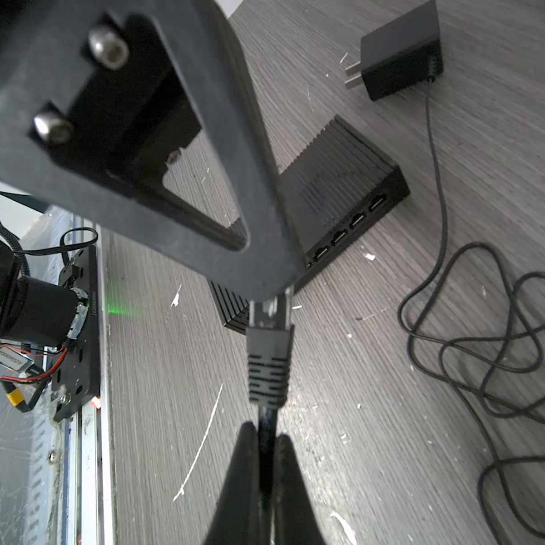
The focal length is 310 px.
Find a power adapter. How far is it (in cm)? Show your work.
Pixel: (401, 50)
Edge pixels: (381, 26), (412, 84)
Apparent size = √((412 − 381)² + (84 − 26)²) = 66 px
Physical size ≈ 4.3 cm
Distance from the camera = focal length × physical size ÷ apparent size = 310 × 4.3 ÷ 66 = 20.2 cm
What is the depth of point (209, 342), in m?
0.241
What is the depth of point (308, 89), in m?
0.272
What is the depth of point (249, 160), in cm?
7.1
